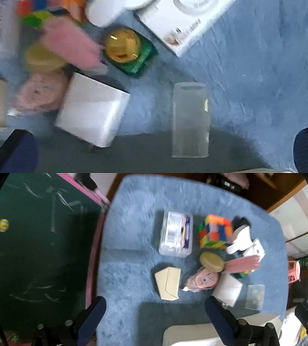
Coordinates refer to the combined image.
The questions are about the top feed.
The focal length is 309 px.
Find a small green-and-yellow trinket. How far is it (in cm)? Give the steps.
Location: (127, 49)
Endpoints: (104, 35), (148, 64)
Size in the image = sqrt((148 - 104)**2 + (64 - 35)**2) = 53 px
Physical size ~ 4.8 cm
Distance from the camera = focal length * physical size / size in the image = 309 * 4.8 / 53 = 28.0 cm
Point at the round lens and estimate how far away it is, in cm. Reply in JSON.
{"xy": [194, 2], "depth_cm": 28.4}
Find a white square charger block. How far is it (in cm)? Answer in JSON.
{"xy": [92, 112], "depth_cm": 26.4}
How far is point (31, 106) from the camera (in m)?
0.288
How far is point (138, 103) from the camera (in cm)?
28.9
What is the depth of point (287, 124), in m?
0.263
